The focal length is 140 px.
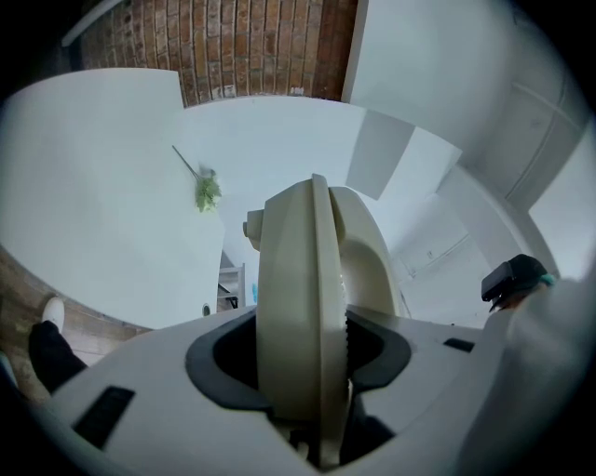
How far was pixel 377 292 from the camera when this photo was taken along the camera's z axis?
9.9 centimetres

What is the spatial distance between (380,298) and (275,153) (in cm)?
57.7

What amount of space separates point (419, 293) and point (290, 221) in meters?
2.479

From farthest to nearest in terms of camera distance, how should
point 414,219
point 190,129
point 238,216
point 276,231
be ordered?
point 414,219
point 238,216
point 190,129
point 276,231

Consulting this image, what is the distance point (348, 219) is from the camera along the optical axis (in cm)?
10.3

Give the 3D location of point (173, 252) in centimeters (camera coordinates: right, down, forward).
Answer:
(-32.2, 3.4, 29.3)

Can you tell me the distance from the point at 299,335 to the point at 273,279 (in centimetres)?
3.6

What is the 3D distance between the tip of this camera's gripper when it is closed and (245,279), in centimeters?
124.8

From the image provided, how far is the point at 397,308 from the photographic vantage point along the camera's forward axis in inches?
3.47

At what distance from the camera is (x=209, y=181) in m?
0.466

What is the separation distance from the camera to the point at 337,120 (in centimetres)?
42.3

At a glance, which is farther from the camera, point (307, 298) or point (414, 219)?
point (414, 219)

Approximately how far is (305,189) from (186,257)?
0.427m

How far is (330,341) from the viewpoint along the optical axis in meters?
0.066

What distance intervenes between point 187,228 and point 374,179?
77.0 centimetres

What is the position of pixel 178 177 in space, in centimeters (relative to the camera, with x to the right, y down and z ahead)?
(-35.0, -18.2, 31.7)

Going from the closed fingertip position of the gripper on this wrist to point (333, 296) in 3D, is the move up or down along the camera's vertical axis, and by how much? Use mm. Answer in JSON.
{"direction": "up", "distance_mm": 20}

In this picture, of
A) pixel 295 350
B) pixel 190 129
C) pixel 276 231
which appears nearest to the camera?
pixel 295 350

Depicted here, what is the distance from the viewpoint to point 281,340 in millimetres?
70

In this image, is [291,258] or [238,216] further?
[238,216]

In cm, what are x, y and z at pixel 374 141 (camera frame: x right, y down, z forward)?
(31.5, -40.1, 46.5)

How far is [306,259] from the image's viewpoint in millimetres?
87

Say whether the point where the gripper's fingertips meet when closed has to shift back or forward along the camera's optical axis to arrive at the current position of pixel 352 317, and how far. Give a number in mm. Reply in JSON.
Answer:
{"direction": "back", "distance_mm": 31}

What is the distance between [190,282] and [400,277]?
2.541 m

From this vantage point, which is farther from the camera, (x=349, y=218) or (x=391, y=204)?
(x=391, y=204)

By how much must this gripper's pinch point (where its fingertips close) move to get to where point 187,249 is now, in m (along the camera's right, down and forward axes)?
(-0.343, -0.021, 0.252)

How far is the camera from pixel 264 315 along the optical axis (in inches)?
3.02
